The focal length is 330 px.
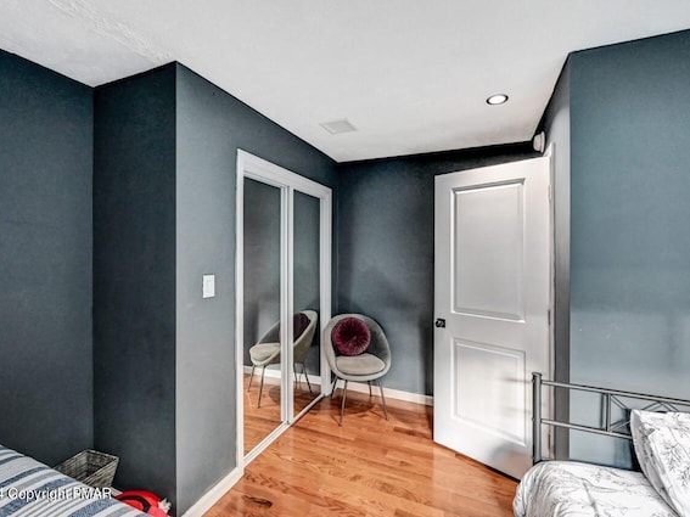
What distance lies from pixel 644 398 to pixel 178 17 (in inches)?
99.0

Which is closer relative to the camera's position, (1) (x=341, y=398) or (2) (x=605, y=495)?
(2) (x=605, y=495)

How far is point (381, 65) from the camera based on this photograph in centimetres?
171

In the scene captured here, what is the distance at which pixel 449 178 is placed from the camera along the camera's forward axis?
94.1 inches

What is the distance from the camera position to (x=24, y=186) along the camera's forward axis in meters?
1.69

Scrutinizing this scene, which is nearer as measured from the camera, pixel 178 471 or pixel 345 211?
pixel 178 471

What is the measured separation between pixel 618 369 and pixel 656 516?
0.56m

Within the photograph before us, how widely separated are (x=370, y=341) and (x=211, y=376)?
1.69 m

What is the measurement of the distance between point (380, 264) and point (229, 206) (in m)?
1.75

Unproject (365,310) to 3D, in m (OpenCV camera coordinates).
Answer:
(0.22, 0.54, 3.40)

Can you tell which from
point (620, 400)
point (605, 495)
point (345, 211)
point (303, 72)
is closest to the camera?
point (605, 495)

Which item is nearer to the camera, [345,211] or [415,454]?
[415,454]

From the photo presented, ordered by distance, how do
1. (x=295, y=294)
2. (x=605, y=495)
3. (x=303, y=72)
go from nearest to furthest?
(x=605, y=495) < (x=303, y=72) < (x=295, y=294)

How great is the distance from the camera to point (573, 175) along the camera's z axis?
5.12 ft

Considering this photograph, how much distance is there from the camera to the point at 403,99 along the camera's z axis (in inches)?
81.7

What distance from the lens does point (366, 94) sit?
6.62ft

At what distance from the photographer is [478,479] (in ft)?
6.85

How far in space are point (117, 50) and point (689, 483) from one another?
2.90 metres

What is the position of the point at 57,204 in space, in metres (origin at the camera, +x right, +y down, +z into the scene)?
(-1.56, -0.29, 1.81)

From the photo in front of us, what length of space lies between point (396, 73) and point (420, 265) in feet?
5.98

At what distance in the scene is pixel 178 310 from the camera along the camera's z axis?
1691mm

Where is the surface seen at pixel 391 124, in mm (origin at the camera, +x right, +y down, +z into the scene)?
(348, -1002, 2475)

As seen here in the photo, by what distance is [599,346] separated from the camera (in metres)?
1.51
